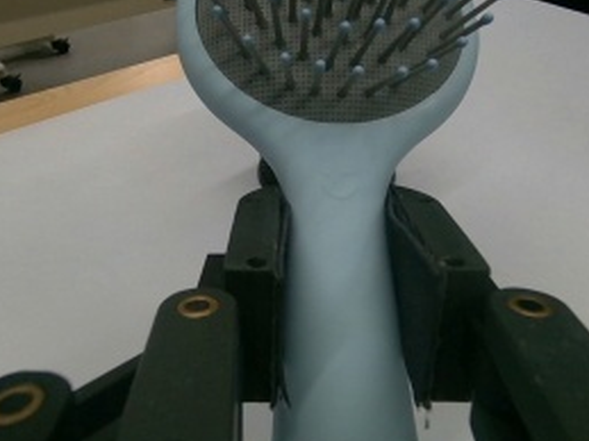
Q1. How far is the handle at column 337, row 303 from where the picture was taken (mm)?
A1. About 83 millimeters.

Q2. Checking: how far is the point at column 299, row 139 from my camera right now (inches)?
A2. About 3.5 inches.

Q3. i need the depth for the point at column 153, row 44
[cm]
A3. About 200.6 centimeters.

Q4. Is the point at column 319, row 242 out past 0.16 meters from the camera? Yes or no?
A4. No.

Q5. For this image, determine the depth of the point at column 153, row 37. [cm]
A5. About 206.1 centimeters.

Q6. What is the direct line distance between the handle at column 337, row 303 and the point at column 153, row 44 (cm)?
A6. About 214.6 centimeters.

